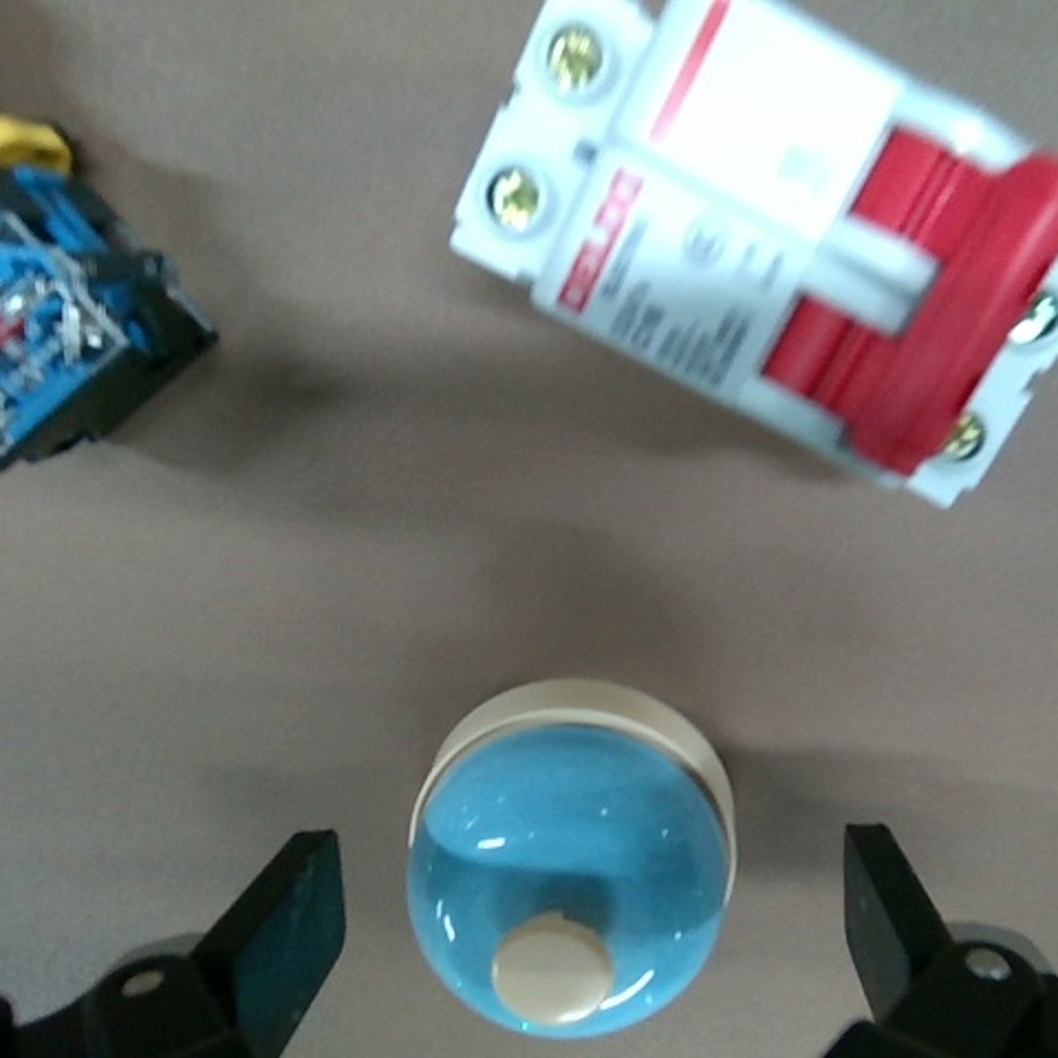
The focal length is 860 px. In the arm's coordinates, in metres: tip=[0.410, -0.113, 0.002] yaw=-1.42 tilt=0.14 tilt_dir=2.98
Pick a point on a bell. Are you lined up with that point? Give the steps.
Bell: at (571, 871)
Spot straight below the gripper: (592, 842)
Gap right in the image ≈ -0.001 m
Gap up in the image ≈ 0.008 m (measured in the arm's xy plane; from this camera angle, the point appears below the landing spot)
Image right, in the arm's axes = (cos(yaw), sin(yaw)) = (cos(-1.42), sin(-1.42)) = (0.150, -0.989)
Image up, in the arm's axes = (-sin(yaw), cos(yaw)) = (0.989, 0.150)
Move = gap right · image right + gap up · image up = -0.001 · (0.150, -0.989) + 0.008 · (0.989, 0.150) = (0.008, 0.002) m
New position = tip + move = (0.410, -0.113) + (0.008, 0.002) = (0.418, -0.111) m
Length of the move = √(0.008² + 0.002²) = 0.008 m
Lined up (within 0.02 m)? 0.008 < 0.02, so yes
